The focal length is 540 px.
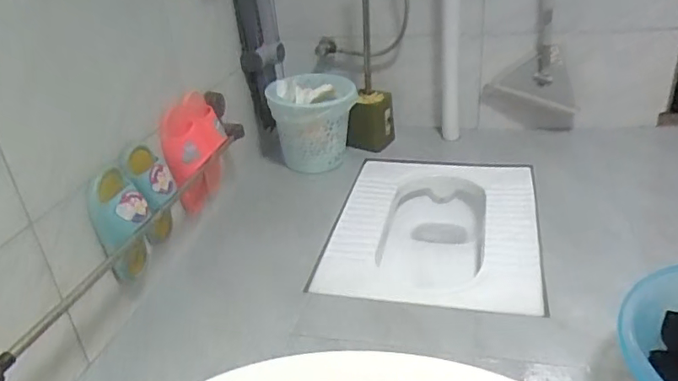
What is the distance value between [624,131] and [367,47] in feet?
2.480

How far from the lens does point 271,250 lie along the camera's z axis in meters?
1.158

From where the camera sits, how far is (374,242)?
1.228m

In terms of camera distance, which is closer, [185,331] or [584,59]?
[185,331]

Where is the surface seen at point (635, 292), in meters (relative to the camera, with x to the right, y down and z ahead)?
(0.421, 0.144, 0.769)

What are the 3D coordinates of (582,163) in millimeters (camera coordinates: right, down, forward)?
(640, -70, 1425)

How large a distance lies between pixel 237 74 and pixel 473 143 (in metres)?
0.676

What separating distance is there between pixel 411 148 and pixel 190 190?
695 mm

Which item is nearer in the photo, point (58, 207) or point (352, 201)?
point (58, 207)

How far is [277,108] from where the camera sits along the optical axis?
1397 millimetres

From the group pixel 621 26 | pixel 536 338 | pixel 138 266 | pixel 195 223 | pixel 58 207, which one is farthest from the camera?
pixel 621 26

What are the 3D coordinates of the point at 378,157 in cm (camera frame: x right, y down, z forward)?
(11.1, -9.4, 153.3)

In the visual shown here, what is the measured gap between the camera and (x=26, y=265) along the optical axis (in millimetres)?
748

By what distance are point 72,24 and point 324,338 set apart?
704 mm

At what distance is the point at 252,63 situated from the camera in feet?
4.716

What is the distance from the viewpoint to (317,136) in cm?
139.4

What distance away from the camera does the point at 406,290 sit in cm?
100.2

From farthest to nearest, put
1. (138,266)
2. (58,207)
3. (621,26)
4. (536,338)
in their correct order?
(621,26), (138,266), (536,338), (58,207)

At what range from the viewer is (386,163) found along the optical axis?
149.8 cm

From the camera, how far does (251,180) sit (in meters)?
1.405

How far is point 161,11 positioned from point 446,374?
2.997 feet

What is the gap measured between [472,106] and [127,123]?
0.980m
